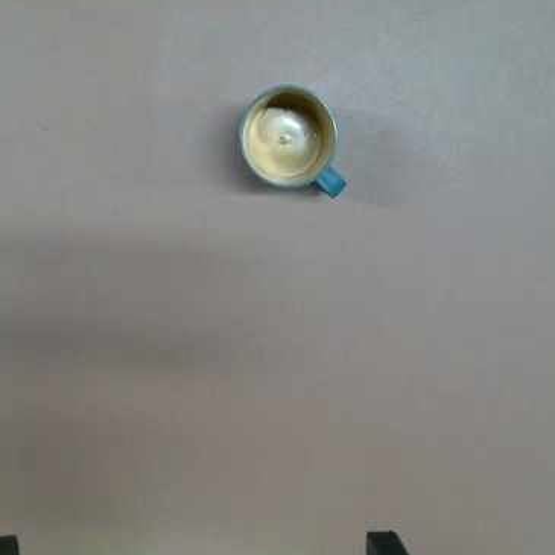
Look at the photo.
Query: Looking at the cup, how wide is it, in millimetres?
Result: Somewhere near 90 millimeters.
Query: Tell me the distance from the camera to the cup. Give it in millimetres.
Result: That's 577 millimeters.
